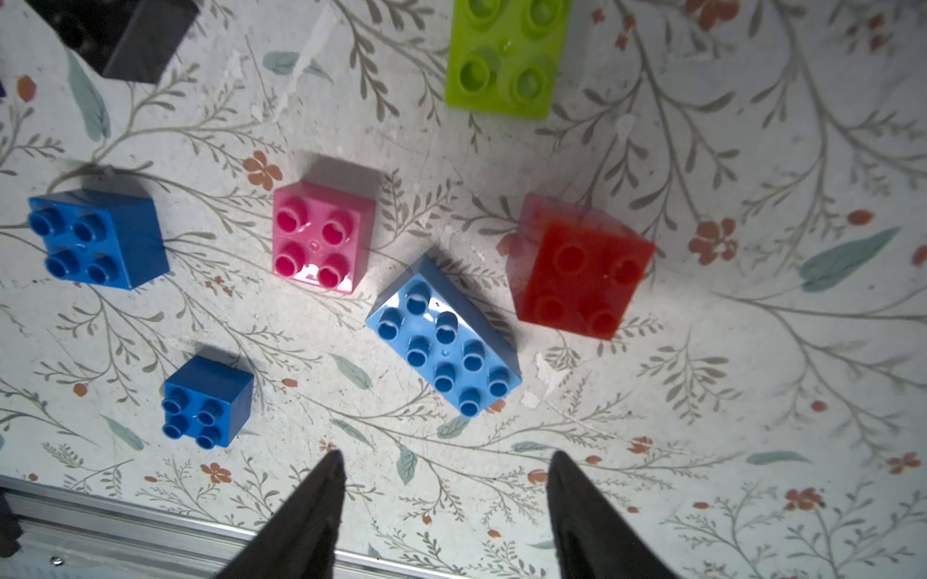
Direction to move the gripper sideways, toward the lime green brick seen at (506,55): right.
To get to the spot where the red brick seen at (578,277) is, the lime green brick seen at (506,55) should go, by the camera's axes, 0.021 m right, 0.059 m down and 0.001 m forward.
